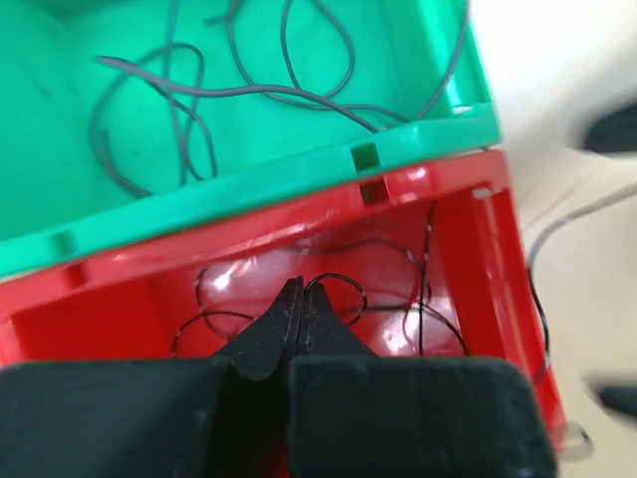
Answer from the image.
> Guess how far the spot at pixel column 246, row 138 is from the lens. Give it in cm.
Depth: 17.9 centimeters.
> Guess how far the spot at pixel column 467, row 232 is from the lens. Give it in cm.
Depth: 14.8 centimeters.
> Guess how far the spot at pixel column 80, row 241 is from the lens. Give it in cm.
Depth: 10.9 centimeters.
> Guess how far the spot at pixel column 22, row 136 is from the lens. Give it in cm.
Depth: 13.7 centimeters.
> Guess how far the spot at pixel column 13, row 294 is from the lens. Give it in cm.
Depth: 11.2 centimeters.
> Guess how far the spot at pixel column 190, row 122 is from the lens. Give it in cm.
Depth: 17.8 centimeters.
